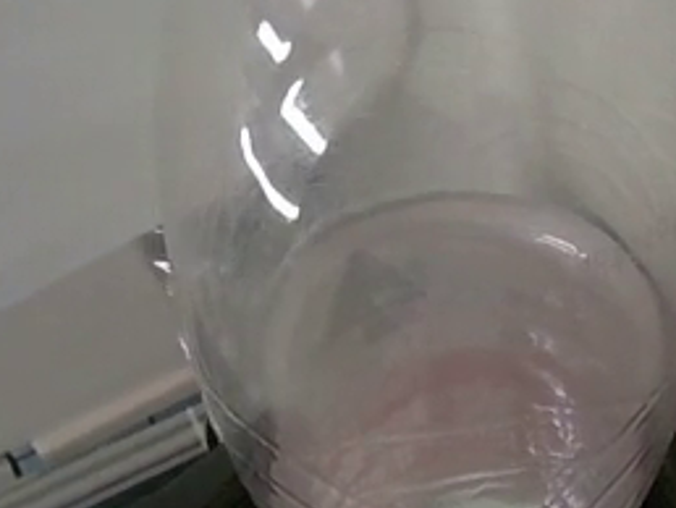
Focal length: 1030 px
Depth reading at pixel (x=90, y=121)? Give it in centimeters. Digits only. 17.2
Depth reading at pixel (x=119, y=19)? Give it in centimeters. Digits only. 16.3
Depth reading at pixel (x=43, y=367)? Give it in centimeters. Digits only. 88.2
